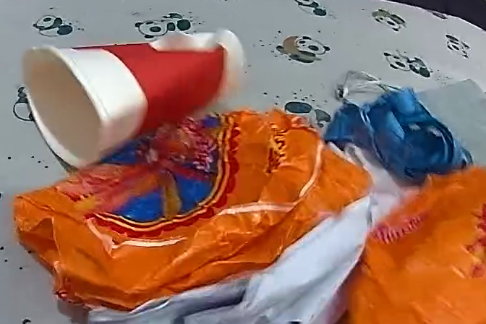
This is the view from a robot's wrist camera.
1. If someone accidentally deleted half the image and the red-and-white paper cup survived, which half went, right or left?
Right.
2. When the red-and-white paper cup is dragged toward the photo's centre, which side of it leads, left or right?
Right.
